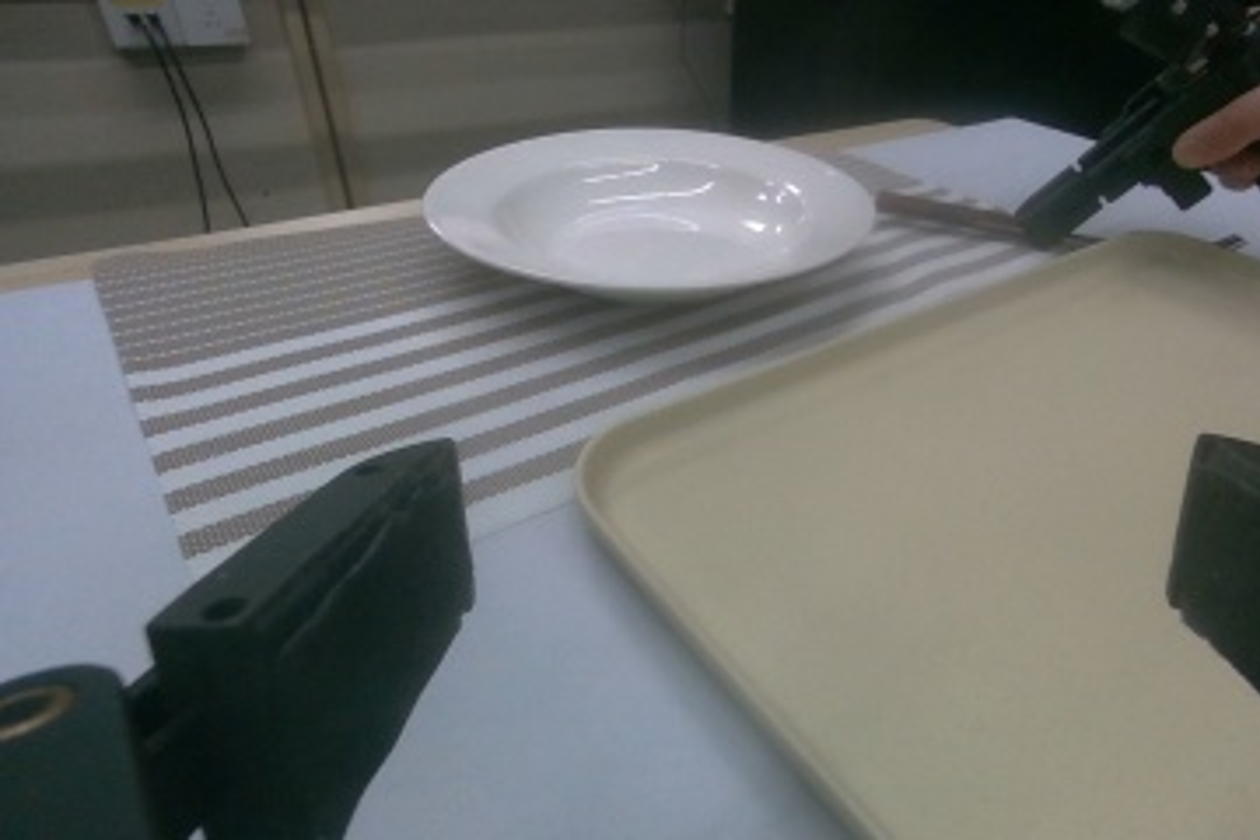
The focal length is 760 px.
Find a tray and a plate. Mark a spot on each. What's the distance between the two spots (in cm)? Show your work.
Tray: at (1051, 526), depth ≈ 23.6 cm
Plate: at (649, 201), depth ≈ 42.7 cm
Offset in the image plane ≈ 21.6 cm
Depth offset = 42.7 - 23.6 = 19.1 cm
Distance = sqrt(offset in the image plane^2 + depth offset^2) = sqrt(21.6^2 + 19.1^2) = 28.8 cm
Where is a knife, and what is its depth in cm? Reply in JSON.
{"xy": [946, 215], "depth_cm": 45.9}
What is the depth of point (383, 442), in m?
0.257
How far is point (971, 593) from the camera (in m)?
0.212
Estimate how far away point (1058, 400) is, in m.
0.295
